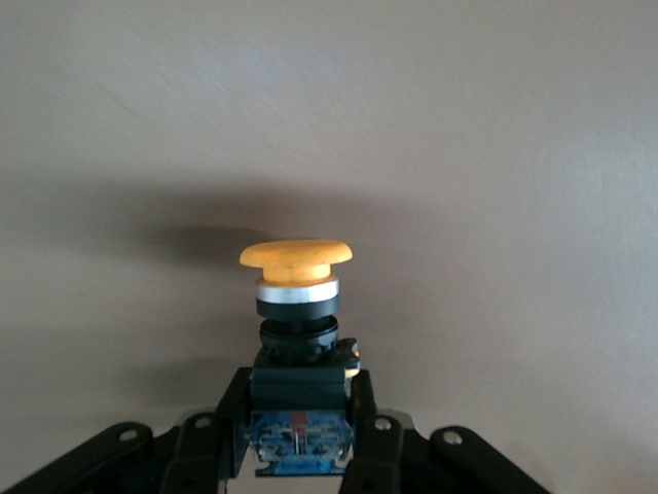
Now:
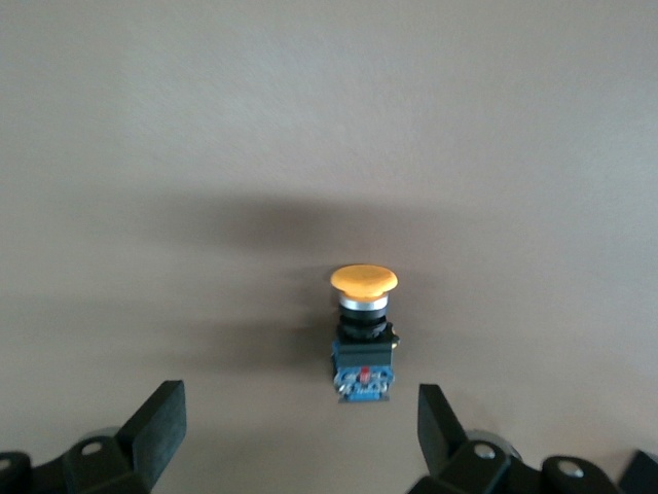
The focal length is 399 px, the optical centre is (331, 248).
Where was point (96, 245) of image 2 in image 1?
[14, 233]
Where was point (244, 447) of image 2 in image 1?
out of view
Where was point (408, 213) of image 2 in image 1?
[477, 210]
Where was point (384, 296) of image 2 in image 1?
moved
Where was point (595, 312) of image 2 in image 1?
out of view
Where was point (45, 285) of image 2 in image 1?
out of view
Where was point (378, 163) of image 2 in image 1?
[446, 137]
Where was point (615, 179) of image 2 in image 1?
out of view
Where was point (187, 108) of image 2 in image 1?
[176, 28]
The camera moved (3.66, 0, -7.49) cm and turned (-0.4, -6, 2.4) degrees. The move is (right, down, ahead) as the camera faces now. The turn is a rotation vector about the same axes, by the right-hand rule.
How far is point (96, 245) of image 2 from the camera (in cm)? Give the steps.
In image 1: (14, 233)
Lens distortion: small
With the camera's turn undone = (14, 233) rotated by (0.4, 6, -2.4) degrees = (77, 243)
Disparity in x = 77 − 96 = -19 px
Pixels from centre = 77 − 331 = -254 px
Depth = (focal length × move right − pixels from centre × move ahead) / disparity = (399 × 3.66 − (-254) × (-7.49)) / (-19) = (1460.34 − 1902.46) / (-19) = -442.12 / (-19) = 23.3 cm
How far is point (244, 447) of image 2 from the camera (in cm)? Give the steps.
In image 1: out of view, so can't triangulate
Depth by eye ≈ 27.4 cm
